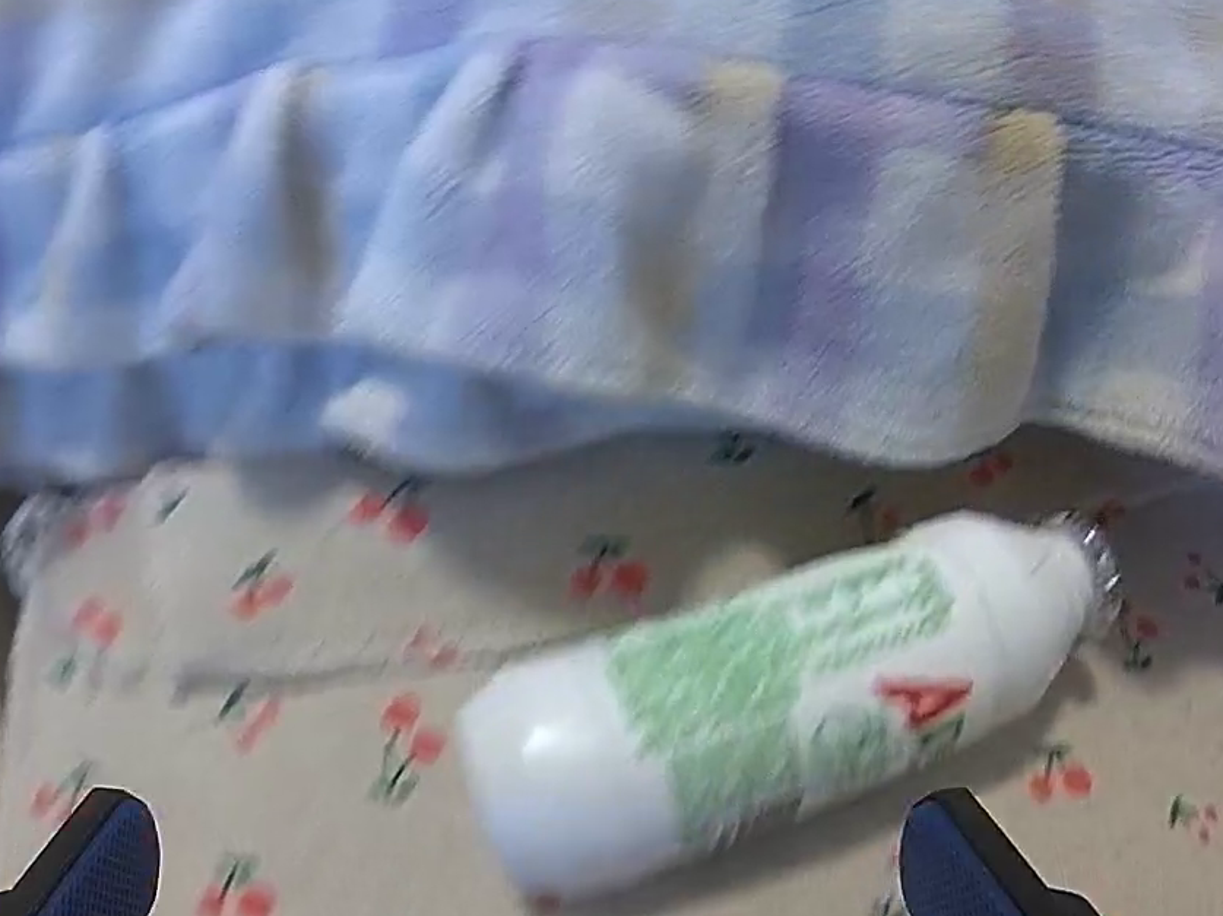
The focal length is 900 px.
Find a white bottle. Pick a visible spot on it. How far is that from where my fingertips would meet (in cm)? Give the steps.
Where the fingertips would meet: pixel (537, 777), depth ≈ 13.1 cm
White bottle: pixel (615, 760), depth ≈ 12.6 cm
Forward = object depth − fingertip depth = 12.6 − 13.1 = -0.5 cm
Right of the fingertips ≈ 1.1 cm
Down from the fingertips ≈ -0.4 cm
Distance = √(forward² + right² + down²) = √((-0.5)² + 1.1² + (-0.4)²) = 1.3 cm
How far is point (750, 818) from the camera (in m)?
0.130
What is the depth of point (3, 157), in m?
0.163
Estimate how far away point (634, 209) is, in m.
0.131
